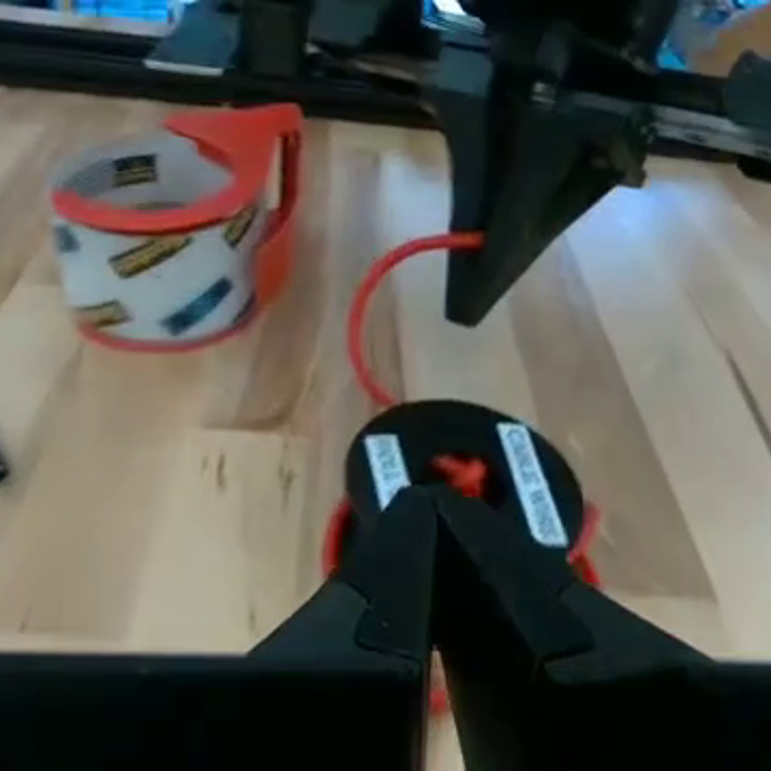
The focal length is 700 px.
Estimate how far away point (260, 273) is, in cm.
27.4
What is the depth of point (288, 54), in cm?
45.4
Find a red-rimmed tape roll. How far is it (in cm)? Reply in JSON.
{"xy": [174, 243], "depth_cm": 24.5}
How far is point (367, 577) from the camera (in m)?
0.070
